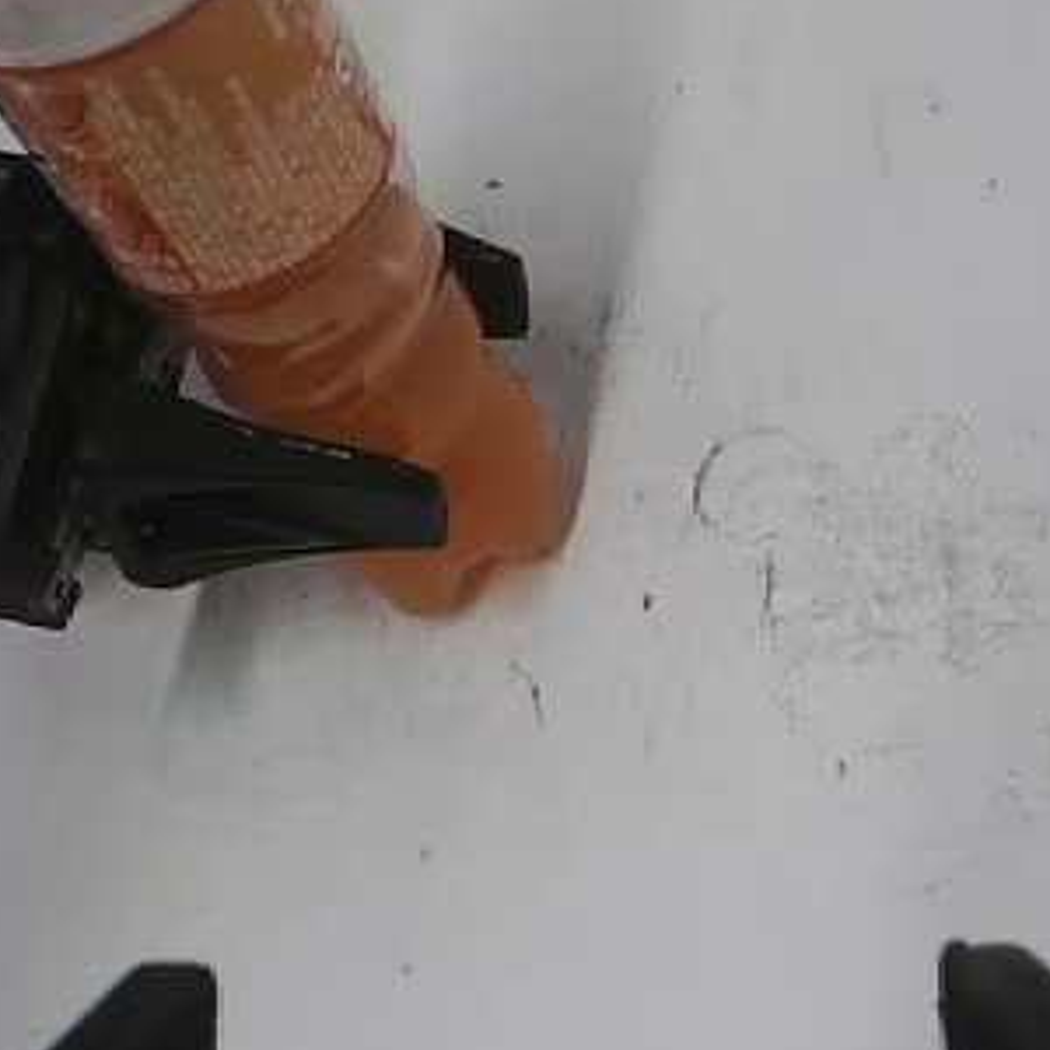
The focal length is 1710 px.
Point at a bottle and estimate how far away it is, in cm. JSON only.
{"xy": [257, 222], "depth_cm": 28.1}
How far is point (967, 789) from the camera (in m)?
0.359
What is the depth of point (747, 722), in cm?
37.9
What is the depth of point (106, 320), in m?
0.340
